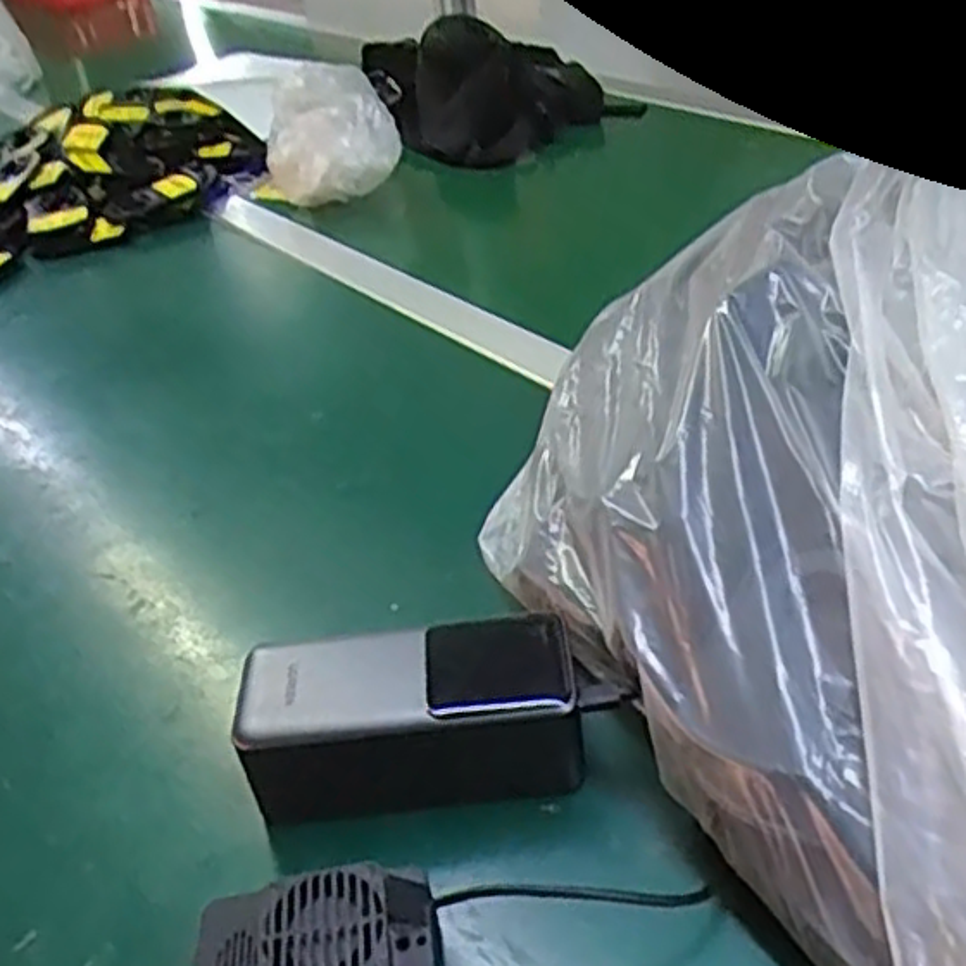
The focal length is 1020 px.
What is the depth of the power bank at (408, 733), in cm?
41.1
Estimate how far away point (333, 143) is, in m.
0.88
